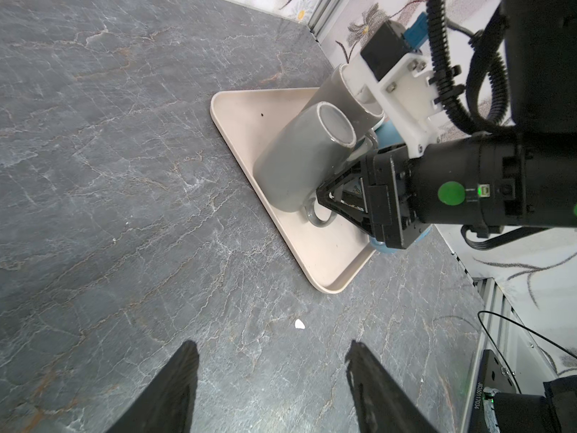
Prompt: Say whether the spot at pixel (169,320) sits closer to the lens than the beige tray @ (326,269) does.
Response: yes

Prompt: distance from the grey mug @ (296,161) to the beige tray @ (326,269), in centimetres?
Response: about 12.8cm

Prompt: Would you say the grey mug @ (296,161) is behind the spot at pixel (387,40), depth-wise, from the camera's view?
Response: yes

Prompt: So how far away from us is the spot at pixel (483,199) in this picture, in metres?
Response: about 0.152m

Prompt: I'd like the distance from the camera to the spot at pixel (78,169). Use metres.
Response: about 0.186m

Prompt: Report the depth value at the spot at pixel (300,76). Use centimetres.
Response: about 46.3cm

